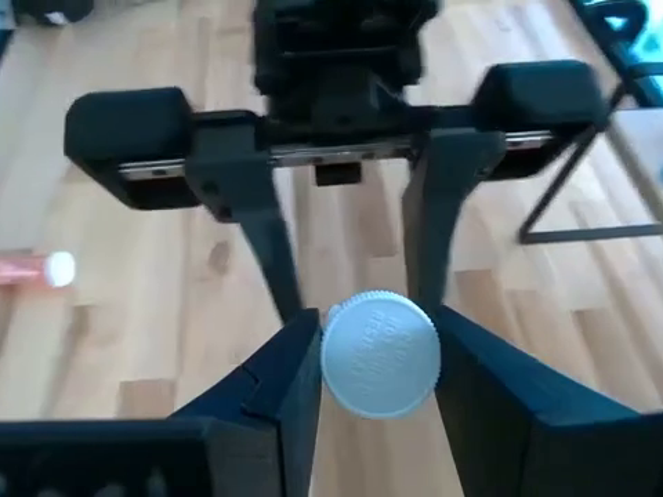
[request] Of pixel 395,280 and pixel 444,68, which is a longer way from the camera? Tell me briefly.
[reply] As for pixel 395,280 and pixel 444,68, the farther away is pixel 444,68.
[request] Camera-to-pixel 319,211 range? Tell me briefly.
[reply] Along the camera's viewing axis, pixel 319,211 is 0.413 m out.
[request] depth from camera for pixel 65,106
Tell me briefly.
[reply] The range from the camera to pixel 65,106 is 0.468 m.
[request] I need to know: is pixel 550,44 nearer the camera than pixel 305,265 is?
[reply] no
[request] From this vantage point, how far off is pixel 648,153? Tell me briefly.
[reply] The distance between the lens and pixel 648,153 is 0.266 m.
[request] how far is it pixel 444,68 to pixel 305,265
Tell me briefly.
[reply] The segment joining pixel 444,68 and pixel 305,265 has a length of 0.322 m.
[request] How far is pixel 319,211 located from pixel 395,280? Tell me briefly.
[reply] Straight-line distance, pixel 319,211 to pixel 395,280: 0.096 m.
